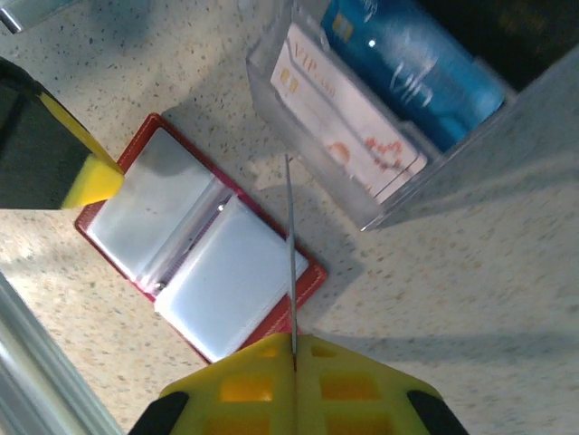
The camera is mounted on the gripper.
From the camera's point of view, is the whitish-pink card @ (352,126) more than 20 inches away? Reply YES or NO.
NO
Less than 10 inches between the lens and the blue card @ (416,64)? Reply YES or NO.
YES
Which has the lower depth value, the red card holder @ (198,263) or pixel (479,296)?
I'd say pixel (479,296).
Who is nearer to the camera, pixel (518,125) or pixel (116,244)?
The closer one is pixel (518,125).
What distance is pixel (232,324) from the camera at? (Unit: inches)
It's roughly 8.8 inches from the lens.
